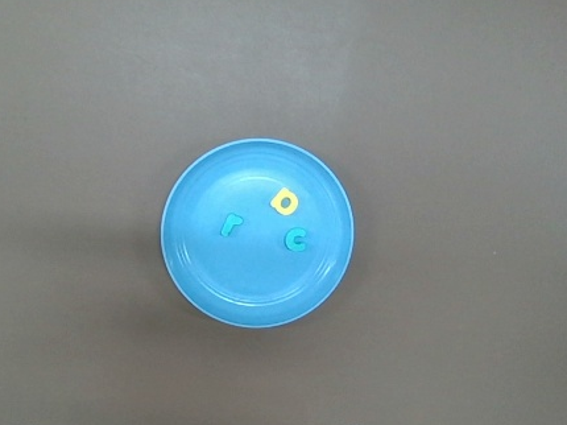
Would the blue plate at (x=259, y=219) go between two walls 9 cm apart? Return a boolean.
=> False
